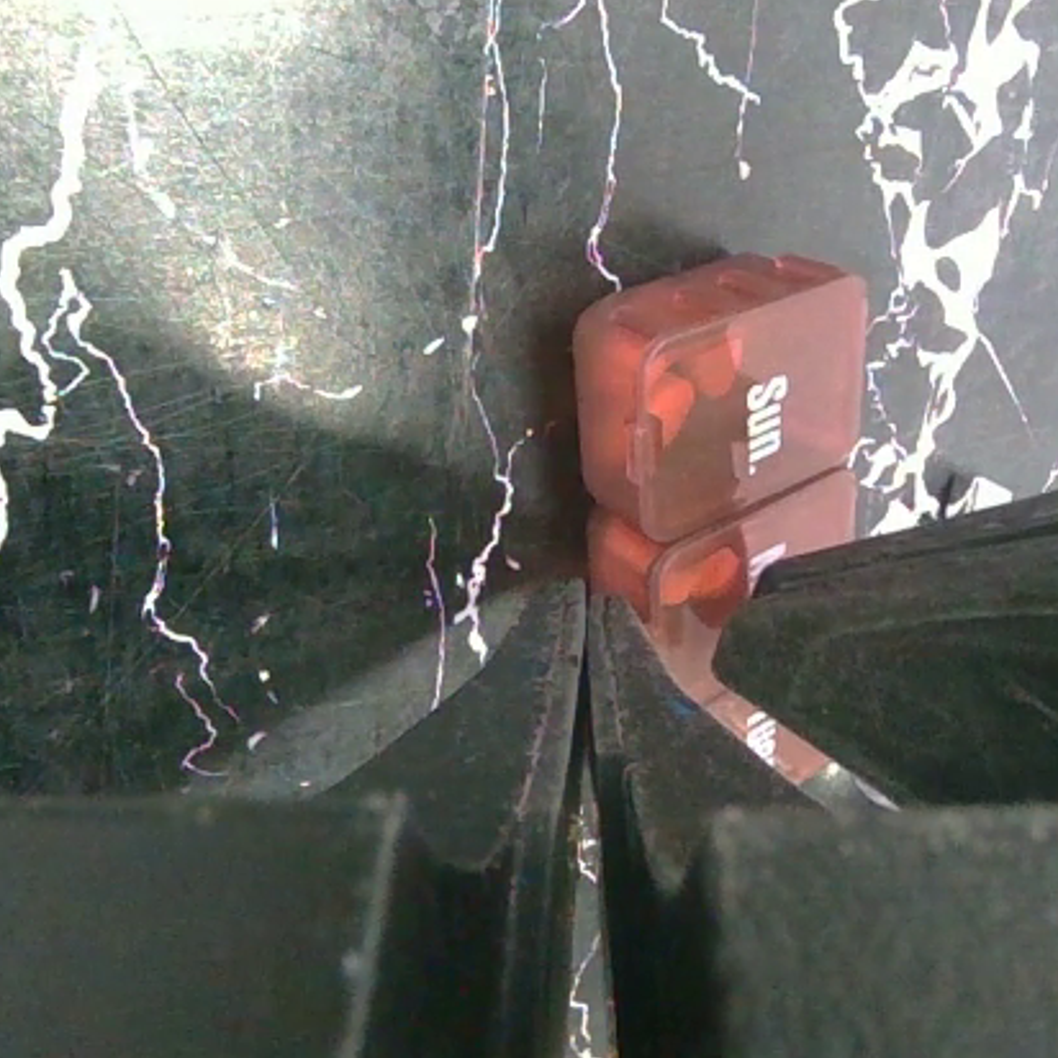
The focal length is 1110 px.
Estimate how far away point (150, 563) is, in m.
0.124
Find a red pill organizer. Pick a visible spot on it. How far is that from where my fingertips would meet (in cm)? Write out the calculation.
Where the fingertips would meet: at (580, 615), depth ≈ 14.9 cm
Red pill organizer: at (712, 350), depth ≈ 13.4 cm
Ahead = object depth - fingertip depth = 13.4 - 14.9 = -1.5 cm
Right of the fingertips ≈ 1.6 cm
Down from the fingertips ≈ -3.4 cm
Distance = √(ahead² + right² + down²) = √((-1.5)² + 1.6² + (-3.4)²) = 4.0 cm
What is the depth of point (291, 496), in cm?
13.2
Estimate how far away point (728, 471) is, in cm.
14.3
